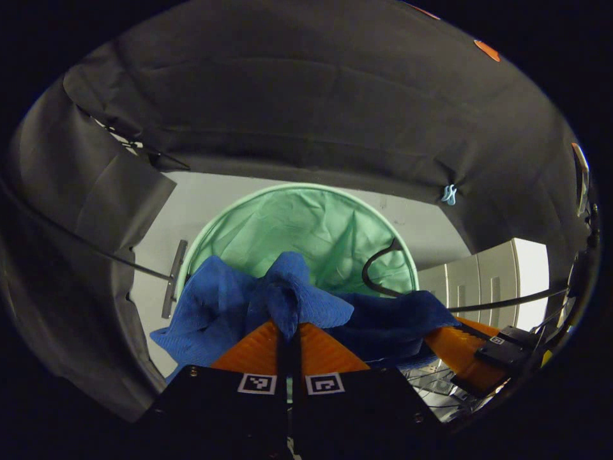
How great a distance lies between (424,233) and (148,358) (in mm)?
1387

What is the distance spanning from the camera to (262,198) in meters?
0.30

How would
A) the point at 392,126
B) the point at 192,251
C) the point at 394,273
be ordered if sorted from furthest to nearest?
1. the point at 392,126
2. the point at 394,273
3. the point at 192,251

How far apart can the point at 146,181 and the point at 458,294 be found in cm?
111.9

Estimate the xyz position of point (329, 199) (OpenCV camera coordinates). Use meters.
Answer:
(0.040, -0.060, 0.354)

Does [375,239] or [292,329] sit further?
[375,239]

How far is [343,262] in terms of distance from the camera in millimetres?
486

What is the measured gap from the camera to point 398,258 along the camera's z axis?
349mm

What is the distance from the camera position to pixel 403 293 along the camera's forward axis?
0.33 meters

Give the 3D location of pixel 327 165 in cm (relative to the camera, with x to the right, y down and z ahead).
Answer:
(8.8, -29.5, 77.9)

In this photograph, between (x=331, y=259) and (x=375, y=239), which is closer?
(x=375, y=239)

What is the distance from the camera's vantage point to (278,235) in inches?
18.69

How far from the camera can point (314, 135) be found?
2.057 feet

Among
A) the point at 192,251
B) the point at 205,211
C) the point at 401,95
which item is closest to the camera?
the point at 192,251

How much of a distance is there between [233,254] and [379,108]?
0.63 metres

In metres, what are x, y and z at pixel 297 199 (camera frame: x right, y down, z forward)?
(-0.014, -0.060, 0.346)

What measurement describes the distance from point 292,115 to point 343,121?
16.7 centimetres

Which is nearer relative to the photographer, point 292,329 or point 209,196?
point 292,329

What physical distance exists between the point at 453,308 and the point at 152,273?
83.1cm

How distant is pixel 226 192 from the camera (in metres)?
0.77

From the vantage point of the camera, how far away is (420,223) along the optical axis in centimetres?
95.4

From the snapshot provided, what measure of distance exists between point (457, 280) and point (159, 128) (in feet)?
3.52

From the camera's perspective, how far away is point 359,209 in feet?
1.18
